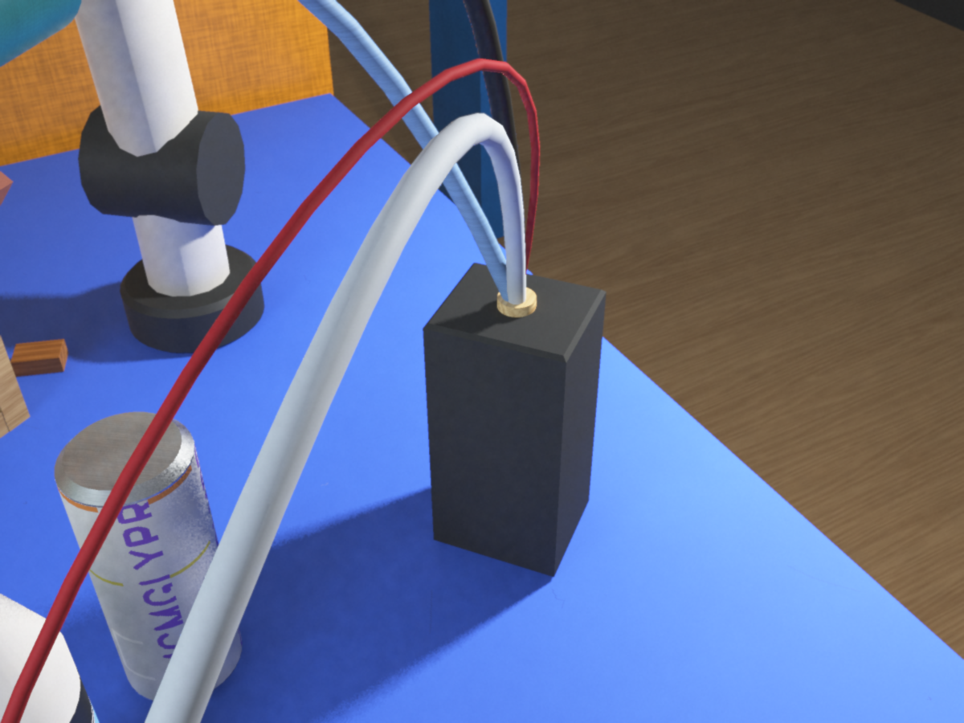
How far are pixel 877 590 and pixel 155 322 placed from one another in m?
0.451

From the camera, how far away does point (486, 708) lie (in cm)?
45.8

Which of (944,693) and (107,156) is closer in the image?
(944,693)

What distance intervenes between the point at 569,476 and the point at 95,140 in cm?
34.4

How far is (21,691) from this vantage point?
18.4 centimetres

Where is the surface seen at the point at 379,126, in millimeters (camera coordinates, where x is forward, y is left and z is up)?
(231, 23, 53)

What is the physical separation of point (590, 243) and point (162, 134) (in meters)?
1.435

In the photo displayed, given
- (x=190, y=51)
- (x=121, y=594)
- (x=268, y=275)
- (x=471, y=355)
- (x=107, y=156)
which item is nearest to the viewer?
(x=121, y=594)

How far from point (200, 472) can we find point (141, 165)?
0.257 meters

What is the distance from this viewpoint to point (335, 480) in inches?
22.53

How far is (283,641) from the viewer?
0.487m

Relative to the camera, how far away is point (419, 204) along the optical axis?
221 mm

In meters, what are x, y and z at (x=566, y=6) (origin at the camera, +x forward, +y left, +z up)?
(3.033, -0.252, 1.058)

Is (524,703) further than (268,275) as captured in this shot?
No

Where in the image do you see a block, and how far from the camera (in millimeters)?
(39,357), 644 millimeters

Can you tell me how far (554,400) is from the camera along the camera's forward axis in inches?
17.51

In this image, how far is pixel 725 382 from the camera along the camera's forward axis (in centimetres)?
162.7

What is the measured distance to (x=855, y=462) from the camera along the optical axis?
148.1 cm
